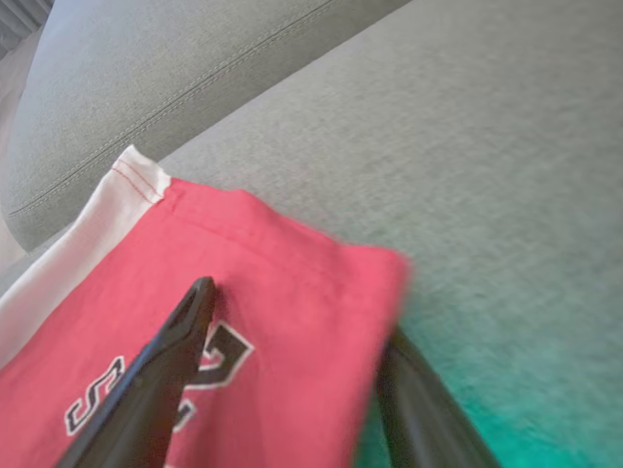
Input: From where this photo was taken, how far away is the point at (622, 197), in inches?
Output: 3.6 in
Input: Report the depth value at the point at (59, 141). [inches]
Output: 12.3 in
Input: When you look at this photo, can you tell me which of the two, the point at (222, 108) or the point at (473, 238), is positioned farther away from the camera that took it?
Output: the point at (222, 108)
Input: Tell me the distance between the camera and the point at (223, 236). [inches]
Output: 4.6 in
